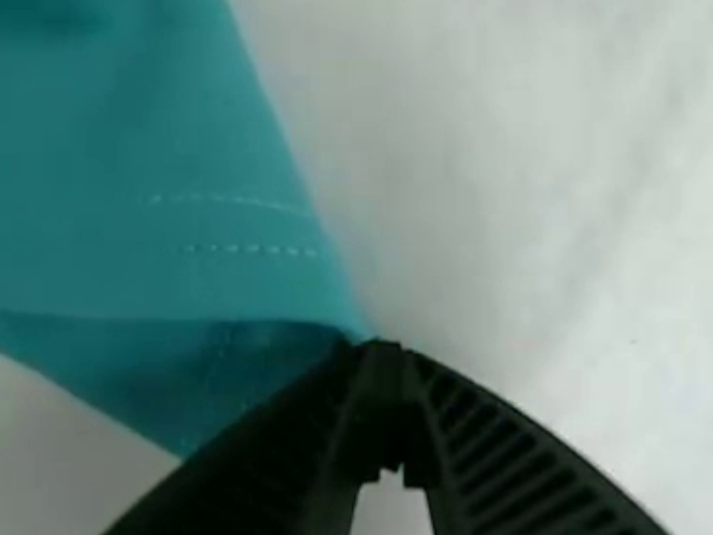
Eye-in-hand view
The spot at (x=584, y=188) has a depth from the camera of 12.2 cm.
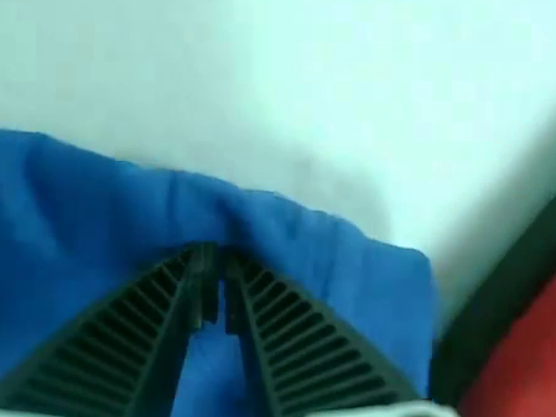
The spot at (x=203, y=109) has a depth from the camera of 13.3 cm.
